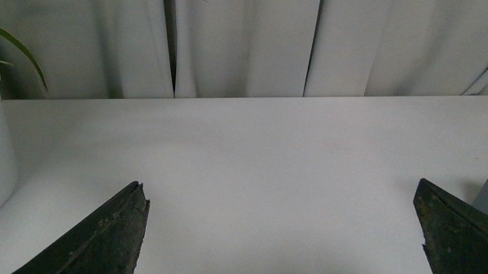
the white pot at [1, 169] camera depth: 12.4 inches
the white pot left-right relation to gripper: left
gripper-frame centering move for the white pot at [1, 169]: 9.7 inches to the left / 4.9 inches down
